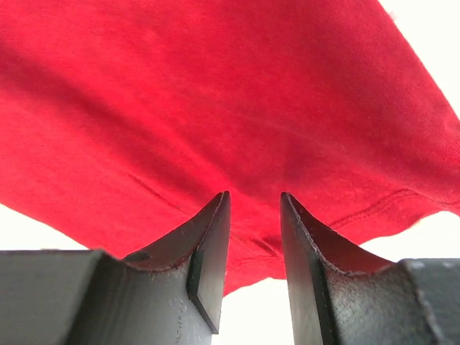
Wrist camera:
(1) Where is the red cloth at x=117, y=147 left-right relative to the gripper fingers, and how far?
(A) 0.07 m to the left
(B) 0.07 m to the right
Solution: A
(2) Would the hand remain short of the red cloth following a 0.04 m forward move along its axis?
(A) No
(B) Yes
Solution: A
